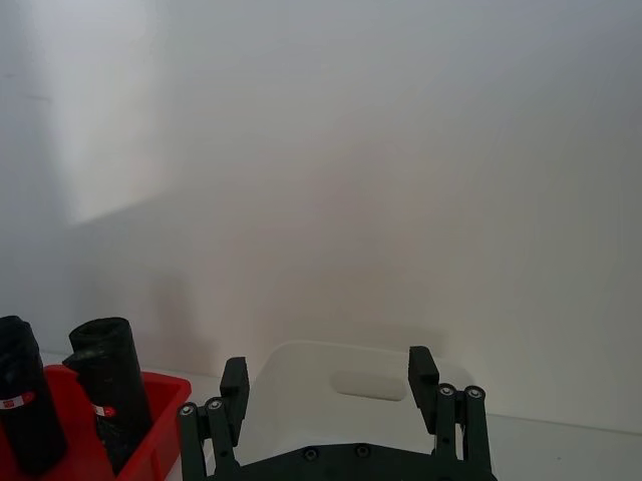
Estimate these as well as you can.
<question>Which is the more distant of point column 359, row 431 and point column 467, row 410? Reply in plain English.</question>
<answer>The farther one is point column 359, row 431.</answer>
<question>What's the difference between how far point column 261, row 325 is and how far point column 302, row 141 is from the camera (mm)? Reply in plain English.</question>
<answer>It's 87 millimeters farther away.</answer>
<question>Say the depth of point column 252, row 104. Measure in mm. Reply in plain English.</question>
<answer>Point column 252, row 104 sits about 398 millimeters away.</answer>
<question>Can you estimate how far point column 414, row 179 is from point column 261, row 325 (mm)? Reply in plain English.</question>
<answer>About 253 millimeters, straight-line.</answer>
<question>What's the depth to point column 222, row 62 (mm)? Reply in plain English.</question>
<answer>About 390 millimeters.</answer>
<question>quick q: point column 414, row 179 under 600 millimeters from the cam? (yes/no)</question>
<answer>yes</answer>
